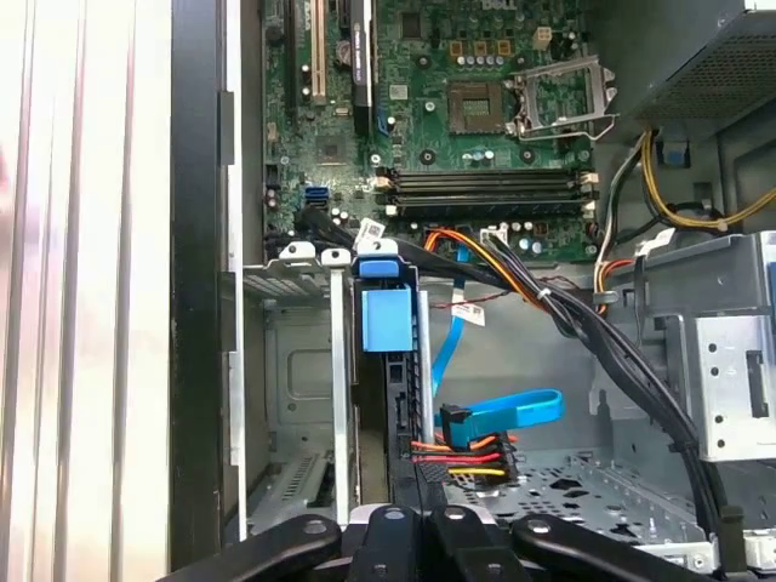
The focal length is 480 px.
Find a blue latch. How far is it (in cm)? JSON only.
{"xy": [535, 406], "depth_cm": 21.6}
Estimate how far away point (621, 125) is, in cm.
34.5
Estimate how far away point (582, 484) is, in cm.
30.6
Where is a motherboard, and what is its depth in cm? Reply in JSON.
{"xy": [418, 115], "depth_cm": 36.3}
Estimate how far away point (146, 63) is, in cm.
37.8
